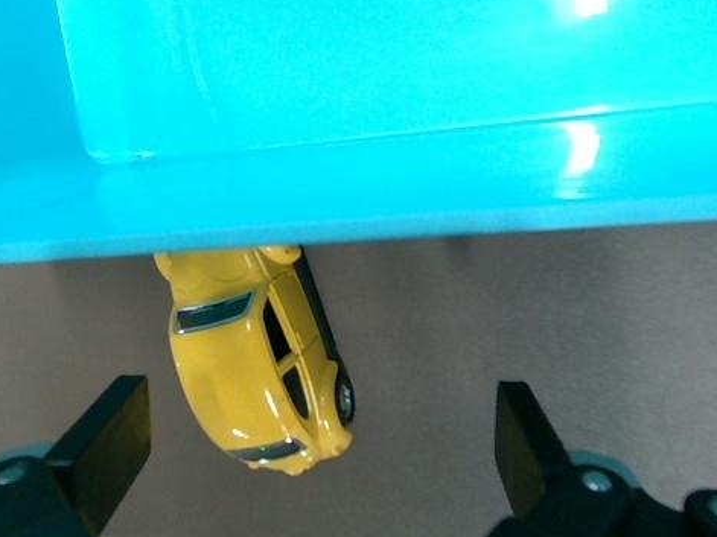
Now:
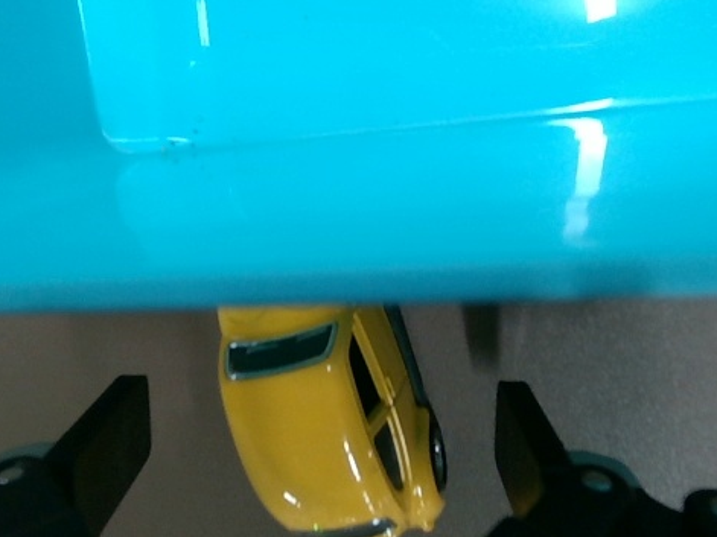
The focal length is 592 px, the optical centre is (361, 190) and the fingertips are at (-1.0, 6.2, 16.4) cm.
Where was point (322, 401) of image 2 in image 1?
[243, 349]
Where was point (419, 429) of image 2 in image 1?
[326, 375]
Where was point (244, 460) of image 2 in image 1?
[188, 397]
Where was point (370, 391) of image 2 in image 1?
[282, 342]
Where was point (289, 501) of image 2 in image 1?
[222, 427]
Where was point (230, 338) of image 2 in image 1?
[179, 304]
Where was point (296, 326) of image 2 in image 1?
[226, 293]
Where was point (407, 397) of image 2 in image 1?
[316, 350]
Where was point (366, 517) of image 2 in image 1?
[281, 439]
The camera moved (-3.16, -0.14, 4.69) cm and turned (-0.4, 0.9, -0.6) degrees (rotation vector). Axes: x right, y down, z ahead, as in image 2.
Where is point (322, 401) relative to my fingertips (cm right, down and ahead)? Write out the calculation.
Match in image 1: (243, 349)
Lens distortion: small
Corrected for the turn = (243, 349) rotated by (0.4, -0.9, 0.6) degrees = (232, 344)
Disparity in x = 232 - 322 = -90 px
Pixels from centre = 232 - 361 = -129 px
Depth = (focal length * move right - pixels from centre * move ahead) / disparity = (592 * (-3.16) - (-129) * 4.69) / (-90) = (-1870.72 - (-605.01)) / (-90) = -1265.71 / (-90) = 14.1 cm
Right of the camera = (x - centre x) * depth / focal length = (322 - 361) * 14.1 / 592 = -0.9 cm
Down from the camera = (y - centre y) * depth / focal length = (401 - 190) * 14.1 / 592 = 5.0 cm
From the fingertips = (right, down, depth) - fingertips = (-0.9, 5.0, 14.1) - (-1.0, 6.2, 16.4) = (0.1, -1.2, -2.3) cm
Would closing now pinch that exact spot? maybe
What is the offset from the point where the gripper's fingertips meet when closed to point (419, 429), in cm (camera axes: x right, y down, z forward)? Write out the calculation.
Match in image 1: (326, 375)
Lens distortion: small
Corrected for the turn = (326, 375) rotated by (0.4, -0.9, 0.6) degrees = (315, 370)
Disparity in x = 315 - 419 = -104 px
Pixels from centre = 315 - 361 = -46 px
Depth = (focal length * move right - pixels from centre * move ahead) / disparity = (592 * (-3.16) - (-46) * 4.69) / (-104) = (-1870.72 - (-215.74)) / (-104) = -1654.98 / (-104) = 15.9 cm
Right of the camera = (x - centre x) * depth / focal length = (419 - 361) * 15.9 / 592 = 1.6 cm
Down from the camera = (y - centre y) * depth / focal length = (429 - 190) * 15.9 / 592 = 6.4 cm
From the fingertips = (right, down, depth) - fingertips = (1.6, 6.4, 15.9) - (-1.0, 6.2, 16.4) = (2.6, 0.2, -0.5) cm
Would closing now pinch that exact spot? maybe
